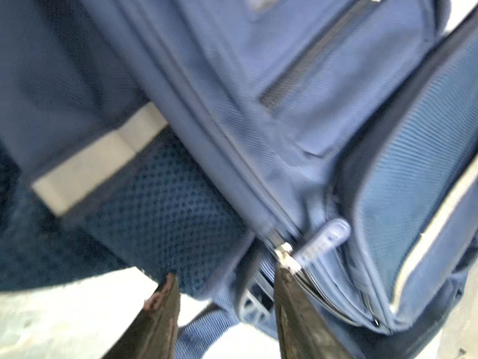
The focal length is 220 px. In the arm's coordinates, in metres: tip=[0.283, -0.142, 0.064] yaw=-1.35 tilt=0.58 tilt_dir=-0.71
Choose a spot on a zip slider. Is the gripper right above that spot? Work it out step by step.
Zip slider: pixel (285, 250)
Spot straight below the gripper: (219, 280)
Error right in the image ≈ 0.031 m
Error up in the image ≈ 0.009 m
Image right, in the arm's axes = (cos(yaw), sin(yaw)) = (cos(-1.35), sin(-1.35)) = (0.219, -0.976)
Image up, in the arm's axes = (-sin(yaw), cos(yaw)) = (0.976, 0.219)
Move = error right * image right + error up * image up = 0.031 * (0.219, -0.976) + 0.009 * (0.976, 0.219) = (0.016, -0.028) m
Goal = tip + move = (0.283, -0.142) + (0.016, -0.028) = (0.299, -0.170) m
Length of the move = sqrt(0.016^2 + (-0.028)^2) = 0.032 m
Lined up (within 0.02 m)? 0.032 >= 0.02, so no
